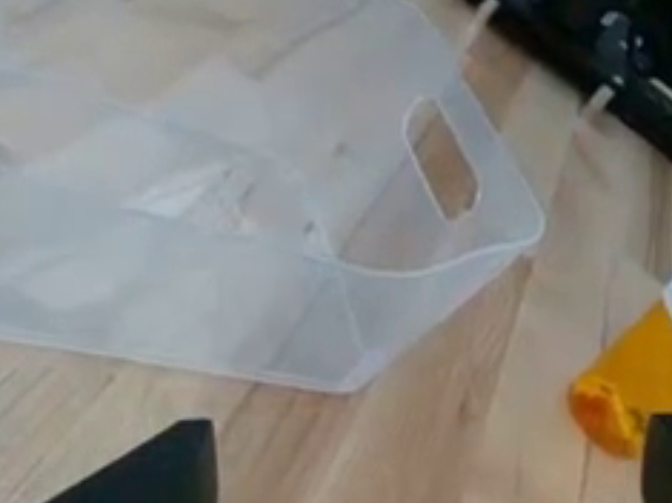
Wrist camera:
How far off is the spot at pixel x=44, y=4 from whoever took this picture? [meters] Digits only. 0.372
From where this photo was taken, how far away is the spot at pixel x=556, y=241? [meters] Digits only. 0.482
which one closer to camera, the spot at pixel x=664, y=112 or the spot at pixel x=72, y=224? spot at pixel x=72, y=224
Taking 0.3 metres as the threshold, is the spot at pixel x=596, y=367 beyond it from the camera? Yes.
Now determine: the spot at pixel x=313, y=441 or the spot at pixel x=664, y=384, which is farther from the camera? spot at pixel x=664, y=384
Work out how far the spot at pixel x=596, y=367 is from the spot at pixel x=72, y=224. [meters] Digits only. 0.241
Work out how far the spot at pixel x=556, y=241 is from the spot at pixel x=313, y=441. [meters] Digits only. 0.245
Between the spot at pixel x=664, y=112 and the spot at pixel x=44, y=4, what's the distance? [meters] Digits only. 0.491
